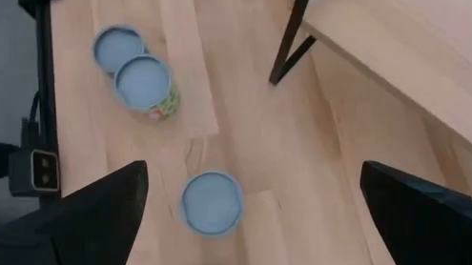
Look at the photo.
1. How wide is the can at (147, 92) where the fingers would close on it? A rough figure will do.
about 6 cm
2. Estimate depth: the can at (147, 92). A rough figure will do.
about 34 cm
